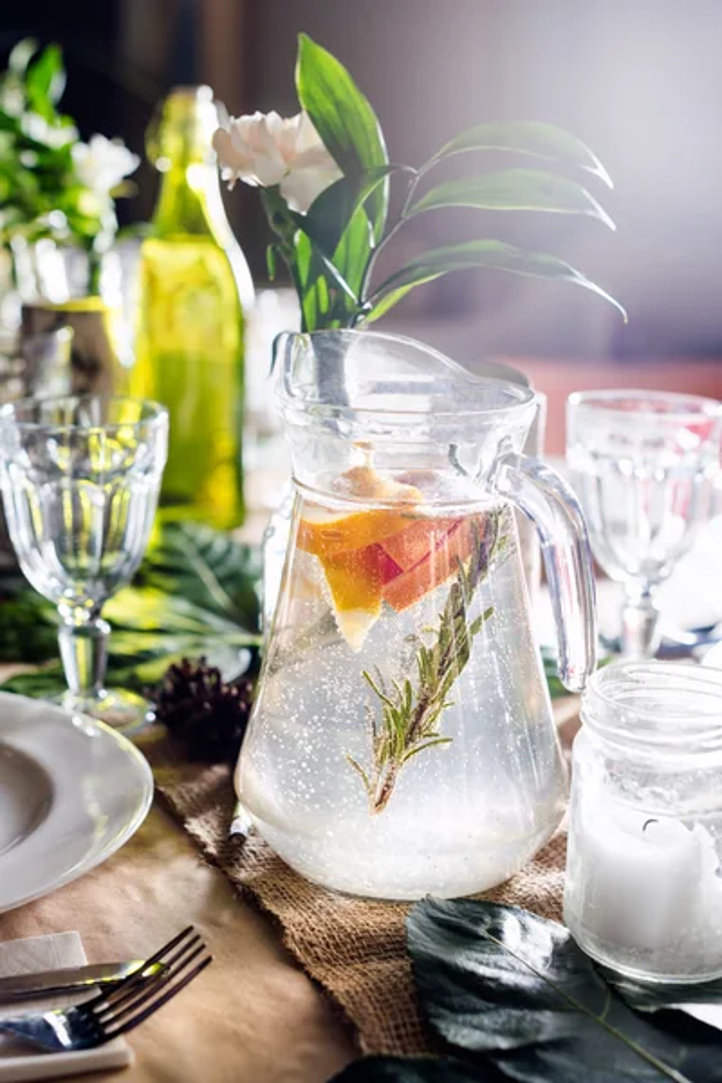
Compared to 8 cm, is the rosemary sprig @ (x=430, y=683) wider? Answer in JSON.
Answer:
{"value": false}
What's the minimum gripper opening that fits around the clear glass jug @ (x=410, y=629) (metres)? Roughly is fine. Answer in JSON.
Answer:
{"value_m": 0.13}
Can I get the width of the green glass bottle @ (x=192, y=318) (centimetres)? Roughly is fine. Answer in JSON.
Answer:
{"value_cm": 7}
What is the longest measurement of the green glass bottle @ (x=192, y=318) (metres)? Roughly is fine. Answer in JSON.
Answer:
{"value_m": 0.31}
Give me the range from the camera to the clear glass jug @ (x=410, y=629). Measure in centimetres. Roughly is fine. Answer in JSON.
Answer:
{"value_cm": 80}
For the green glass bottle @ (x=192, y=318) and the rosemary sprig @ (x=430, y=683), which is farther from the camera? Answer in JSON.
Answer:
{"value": "green glass bottle"}
